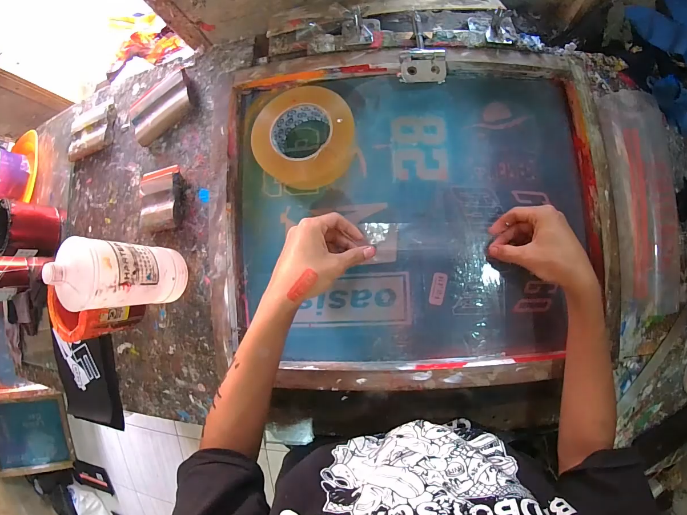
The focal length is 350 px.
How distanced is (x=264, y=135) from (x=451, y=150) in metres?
0.249

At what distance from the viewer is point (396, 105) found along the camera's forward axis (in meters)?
0.455

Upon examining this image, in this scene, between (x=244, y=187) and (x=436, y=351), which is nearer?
(x=436, y=351)

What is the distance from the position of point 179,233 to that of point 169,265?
74 millimetres

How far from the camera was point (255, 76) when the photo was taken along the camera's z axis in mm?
454

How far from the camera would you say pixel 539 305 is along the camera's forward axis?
0.417 m

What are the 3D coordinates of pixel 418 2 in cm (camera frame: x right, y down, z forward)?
(11.8, -42.8, 46.4)

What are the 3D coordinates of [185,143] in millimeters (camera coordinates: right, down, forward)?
(-256, -185, 509)

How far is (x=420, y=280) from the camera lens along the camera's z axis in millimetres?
446

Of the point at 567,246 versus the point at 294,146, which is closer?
the point at 567,246

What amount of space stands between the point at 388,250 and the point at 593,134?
34.0 centimetres

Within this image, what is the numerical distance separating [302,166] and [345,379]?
0.271m

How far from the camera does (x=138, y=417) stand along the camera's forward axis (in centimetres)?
119.4

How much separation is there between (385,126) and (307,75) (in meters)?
0.133

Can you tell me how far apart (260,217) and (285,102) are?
0.533 feet

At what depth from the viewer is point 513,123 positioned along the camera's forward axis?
433mm

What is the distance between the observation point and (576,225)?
416 millimetres

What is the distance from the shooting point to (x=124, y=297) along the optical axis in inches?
14.32

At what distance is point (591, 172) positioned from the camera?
383mm

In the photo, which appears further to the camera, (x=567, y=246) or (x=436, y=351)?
(x=436, y=351)

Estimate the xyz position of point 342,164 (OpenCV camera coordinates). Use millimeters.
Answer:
(-1, -118, 434)
